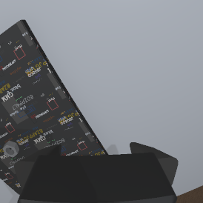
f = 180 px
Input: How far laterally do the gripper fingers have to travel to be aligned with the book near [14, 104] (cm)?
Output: For the book near [14, 104]: 8.0 centimetres left.
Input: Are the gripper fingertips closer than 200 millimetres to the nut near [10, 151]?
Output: Yes.
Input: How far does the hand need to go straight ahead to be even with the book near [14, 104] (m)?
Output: Close to 0.016 metres.
